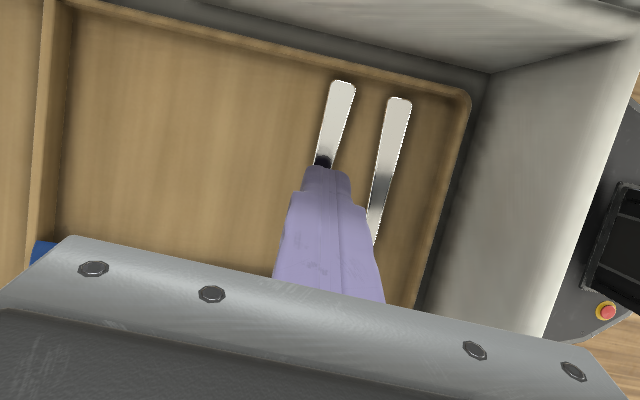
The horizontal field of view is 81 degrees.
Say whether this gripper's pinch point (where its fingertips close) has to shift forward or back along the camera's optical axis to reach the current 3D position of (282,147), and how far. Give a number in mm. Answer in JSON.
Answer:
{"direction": "forward", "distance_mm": 47}

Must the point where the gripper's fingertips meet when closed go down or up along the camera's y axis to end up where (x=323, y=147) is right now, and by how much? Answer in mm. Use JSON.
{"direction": "up", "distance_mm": 27}

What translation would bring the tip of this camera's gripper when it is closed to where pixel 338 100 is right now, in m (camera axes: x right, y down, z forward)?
(0.010, -0.054, 0.037)

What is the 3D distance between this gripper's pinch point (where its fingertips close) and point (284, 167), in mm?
57

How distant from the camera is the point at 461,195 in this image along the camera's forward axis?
9.39 inches

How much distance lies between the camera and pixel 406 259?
0.821 ft

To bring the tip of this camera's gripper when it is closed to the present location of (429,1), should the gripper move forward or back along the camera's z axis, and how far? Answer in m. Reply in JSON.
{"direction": "back", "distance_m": 0.044}

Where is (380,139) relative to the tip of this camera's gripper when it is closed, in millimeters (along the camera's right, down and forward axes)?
(36, -32, 43)

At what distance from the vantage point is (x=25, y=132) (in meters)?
0.224

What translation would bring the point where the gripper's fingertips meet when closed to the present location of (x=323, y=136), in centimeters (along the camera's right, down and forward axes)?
(0.1, -3.4, 4.1)

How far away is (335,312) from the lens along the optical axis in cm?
7.1

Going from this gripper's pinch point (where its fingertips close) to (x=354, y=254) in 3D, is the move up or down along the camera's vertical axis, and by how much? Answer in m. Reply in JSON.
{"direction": "down", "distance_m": 0.021}

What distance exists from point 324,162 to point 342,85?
1.84 inches

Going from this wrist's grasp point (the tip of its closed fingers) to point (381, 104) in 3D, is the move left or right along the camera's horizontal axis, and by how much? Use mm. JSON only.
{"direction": "right", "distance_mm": 36}

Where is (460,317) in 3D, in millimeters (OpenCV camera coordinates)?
(79, 66, 209)

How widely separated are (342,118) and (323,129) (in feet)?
0.043

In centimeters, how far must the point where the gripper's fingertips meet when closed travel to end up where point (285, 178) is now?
5.7

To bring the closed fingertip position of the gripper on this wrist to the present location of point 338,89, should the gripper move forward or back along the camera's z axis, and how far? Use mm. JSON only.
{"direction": "forward", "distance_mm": 36}

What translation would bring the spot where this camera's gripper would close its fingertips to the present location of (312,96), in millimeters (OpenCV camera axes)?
(-6, -58, 42)
